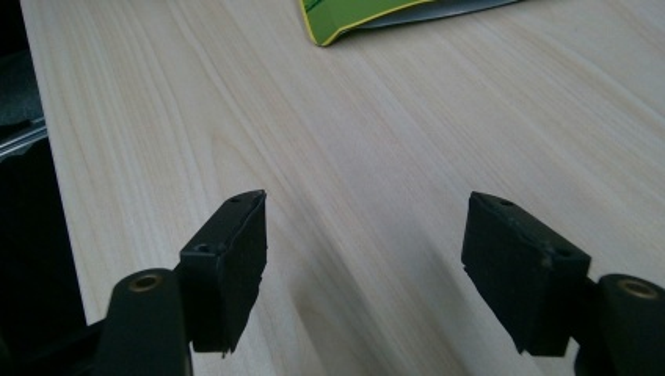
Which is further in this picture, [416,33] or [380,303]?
[416,33]

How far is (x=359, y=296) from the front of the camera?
11.8 centimetres

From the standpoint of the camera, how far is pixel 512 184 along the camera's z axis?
0.428ft

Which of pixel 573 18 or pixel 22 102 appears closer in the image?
pixel 573 18

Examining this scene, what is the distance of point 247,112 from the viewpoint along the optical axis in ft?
0.52

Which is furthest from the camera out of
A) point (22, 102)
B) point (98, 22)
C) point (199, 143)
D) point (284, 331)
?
point (22, 102)

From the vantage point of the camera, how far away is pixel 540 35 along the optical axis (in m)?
0.16

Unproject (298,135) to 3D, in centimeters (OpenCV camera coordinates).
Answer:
(-1.5, -2.3, 15.0)

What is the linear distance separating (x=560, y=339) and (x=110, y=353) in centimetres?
7.7

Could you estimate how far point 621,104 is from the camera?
5.54 inches

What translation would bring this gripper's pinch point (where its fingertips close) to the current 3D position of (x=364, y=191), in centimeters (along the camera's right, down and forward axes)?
(0.4, -0.5, 2.3)

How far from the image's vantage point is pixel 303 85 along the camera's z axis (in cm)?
16.2

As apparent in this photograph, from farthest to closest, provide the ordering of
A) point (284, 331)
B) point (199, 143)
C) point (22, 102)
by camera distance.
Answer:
point (22, 102)
point (199, 143)
point (284, 331)

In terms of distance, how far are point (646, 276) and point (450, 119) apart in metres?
0.09

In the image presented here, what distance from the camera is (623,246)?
0.383ft

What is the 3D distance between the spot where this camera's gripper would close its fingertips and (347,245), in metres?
0.02

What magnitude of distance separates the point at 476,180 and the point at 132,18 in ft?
0.68

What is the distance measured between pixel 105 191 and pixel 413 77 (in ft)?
0.48

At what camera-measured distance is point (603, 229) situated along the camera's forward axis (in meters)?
0.12

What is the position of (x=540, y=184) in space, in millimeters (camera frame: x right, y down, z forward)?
(80, -1, 129)

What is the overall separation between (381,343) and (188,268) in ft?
0.24

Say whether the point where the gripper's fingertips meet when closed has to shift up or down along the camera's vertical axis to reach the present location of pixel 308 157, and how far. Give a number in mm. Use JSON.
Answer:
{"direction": "up", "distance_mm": 19}

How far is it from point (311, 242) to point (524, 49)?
0.13 m

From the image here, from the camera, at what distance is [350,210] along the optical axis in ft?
0.43

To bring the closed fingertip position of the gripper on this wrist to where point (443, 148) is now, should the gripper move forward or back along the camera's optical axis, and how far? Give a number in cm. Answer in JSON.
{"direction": "forward", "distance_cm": 2.8}

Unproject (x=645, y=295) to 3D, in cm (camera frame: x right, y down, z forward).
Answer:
(5.3, 1.8, 5.7)
